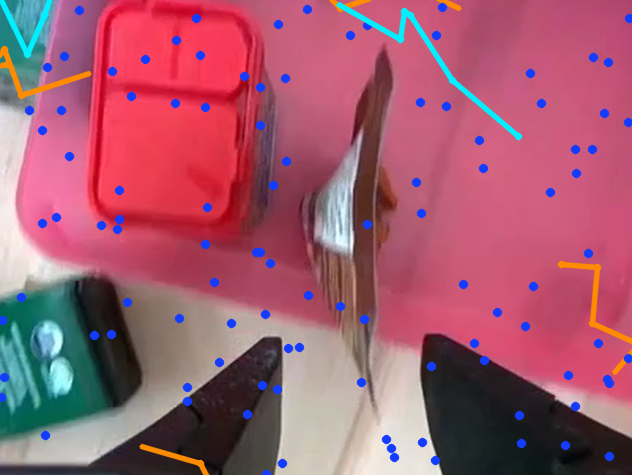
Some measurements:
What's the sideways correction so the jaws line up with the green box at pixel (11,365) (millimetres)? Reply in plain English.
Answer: 129 mm to the left to line up with the green box at pixel (11,365).
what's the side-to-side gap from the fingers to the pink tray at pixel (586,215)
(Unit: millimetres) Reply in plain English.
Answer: About 116 mm to the right.
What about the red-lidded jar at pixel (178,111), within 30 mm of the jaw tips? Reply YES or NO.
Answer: NO
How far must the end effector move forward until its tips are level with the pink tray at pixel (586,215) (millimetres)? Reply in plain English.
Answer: Close to 127 mm.
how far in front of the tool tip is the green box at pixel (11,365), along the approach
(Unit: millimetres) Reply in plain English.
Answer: The green box at pixel (11,365) is 82 mm ahead.
